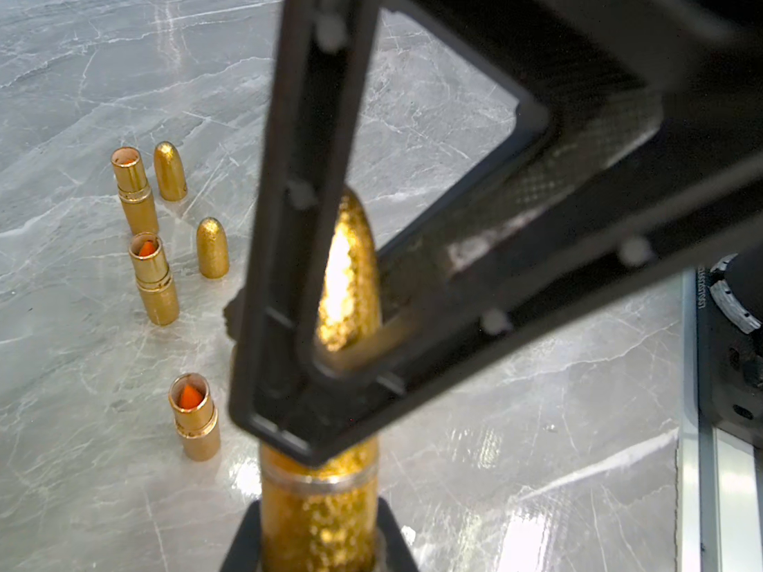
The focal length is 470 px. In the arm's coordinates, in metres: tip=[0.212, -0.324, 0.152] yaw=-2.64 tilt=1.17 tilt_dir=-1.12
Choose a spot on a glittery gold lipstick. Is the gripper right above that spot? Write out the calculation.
Glittery gold lipstick: pixel (317, 564)
Where the gripper would land: (320, 521)
Gap right in the picture ≈ -0.004 m
Gap up in the picture ≈ -0.011 m
Picture right, in the arm's axes = (cos(yaw), sin(yaw)) = (cos(-2.64), sin(-2.64)) = (-0.877, -0.481)
Picture up, in the arm's axes = (-sin(yaw), cos(yaw)) = (0.481, -0.877)
Move = gap right × picture right + gap up × picture up = -0.004 × (-0.877, -0.481) + (-0.011) × (0.481, -0.877) = (-0.002, 0.012) m
Target = tip + move = (0.212, -0.324) + (-0.002, 0.012) = (0.210, -0.312) m
Length of the move = √((-0.002)² + 0.012²) = 0.012 m
Lined up (within 0.02 m)? 0.012 < 0.02, so yes
